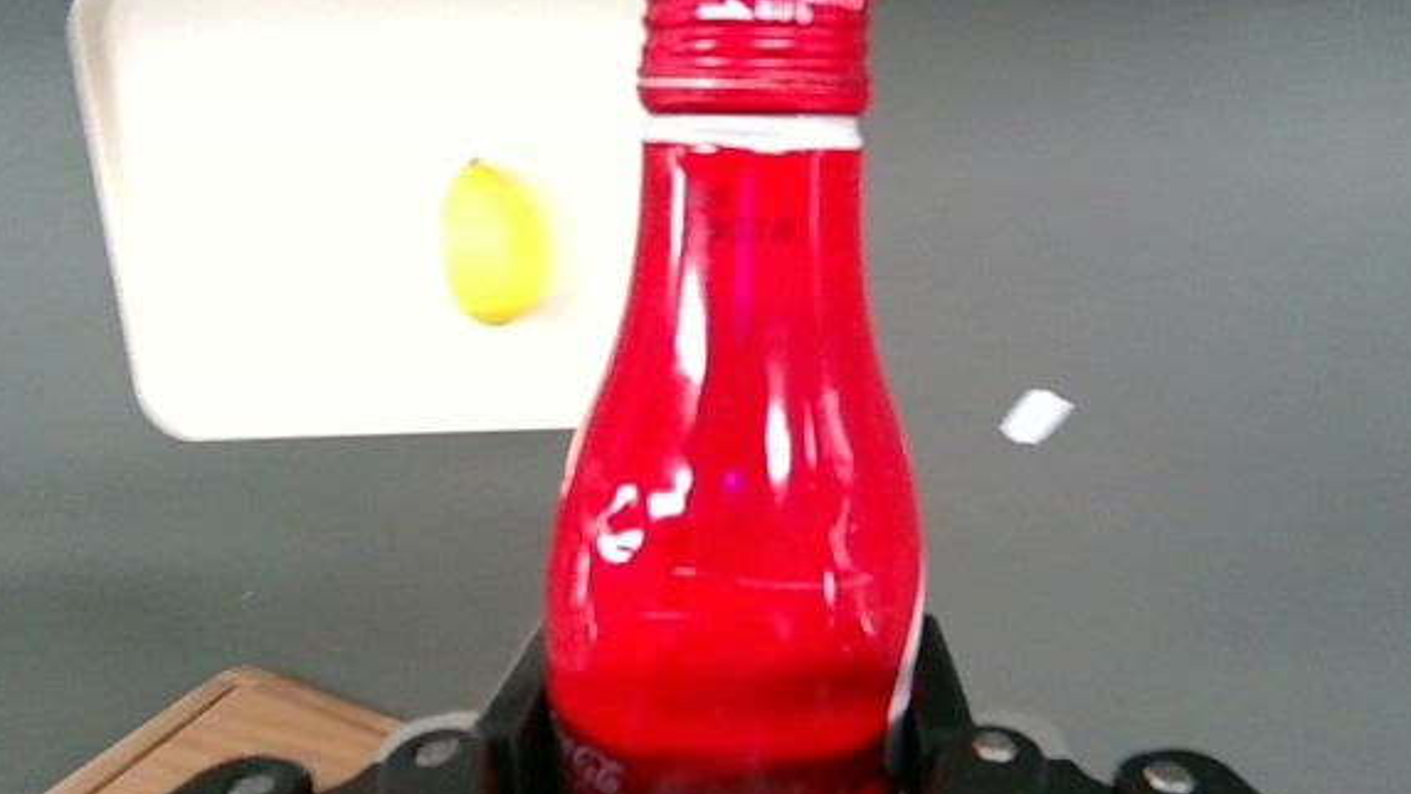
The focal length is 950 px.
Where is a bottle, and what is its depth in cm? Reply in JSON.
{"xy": [733, 583], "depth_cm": 11.7}
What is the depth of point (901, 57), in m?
0.471
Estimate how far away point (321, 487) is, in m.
0.552
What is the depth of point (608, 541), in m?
0.122
